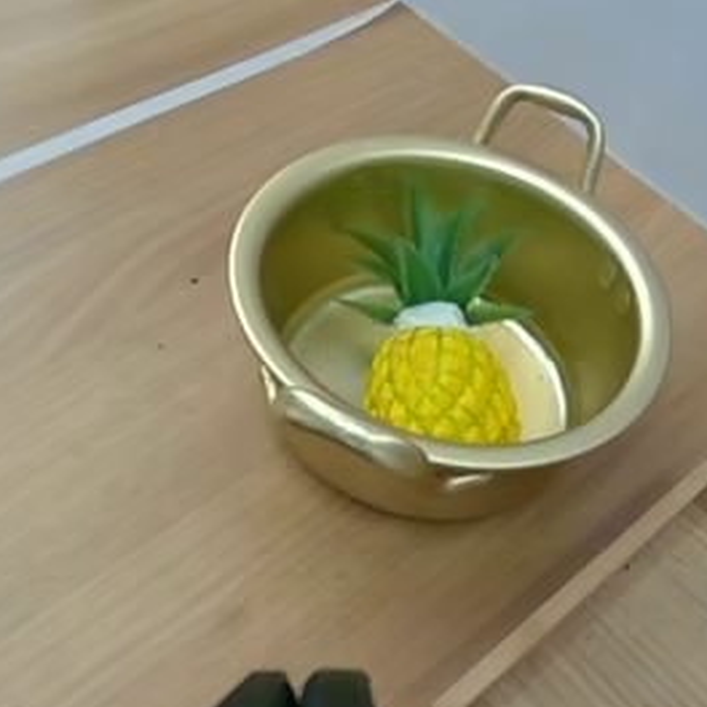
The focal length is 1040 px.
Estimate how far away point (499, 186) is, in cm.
43.1
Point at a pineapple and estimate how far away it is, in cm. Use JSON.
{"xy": [435, 378], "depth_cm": 37.5}
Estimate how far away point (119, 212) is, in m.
0.475
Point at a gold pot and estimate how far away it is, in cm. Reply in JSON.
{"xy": [590, 357], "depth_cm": 43.7}
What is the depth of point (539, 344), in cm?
46.3
